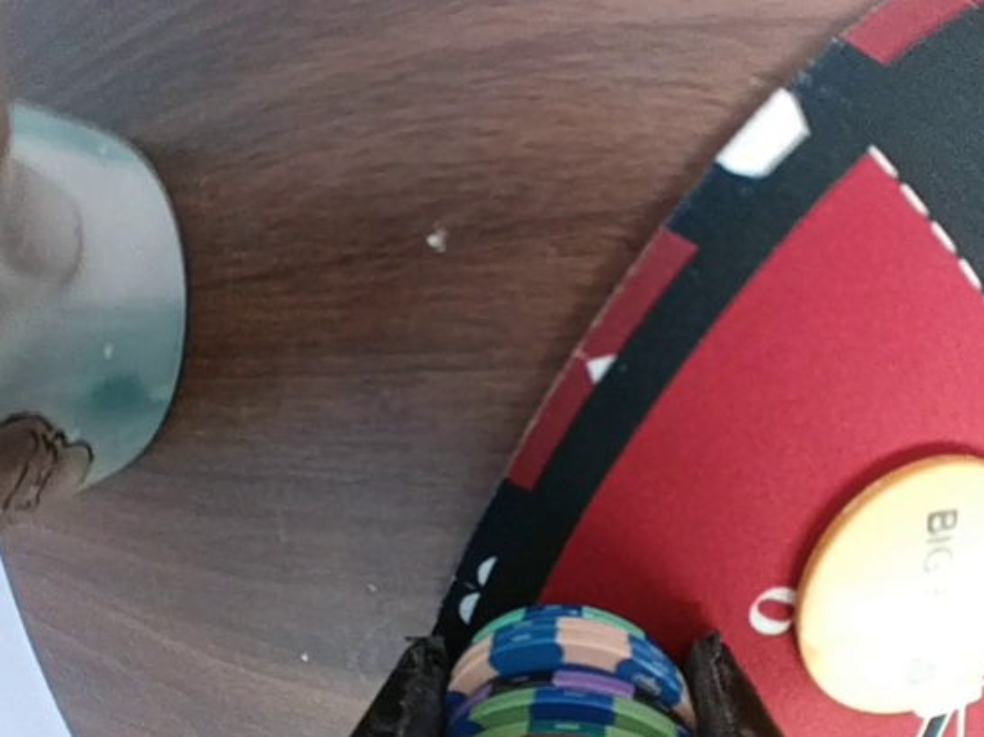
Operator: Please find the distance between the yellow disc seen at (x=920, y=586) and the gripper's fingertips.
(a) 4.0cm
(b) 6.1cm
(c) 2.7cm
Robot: (b) 6.1cm
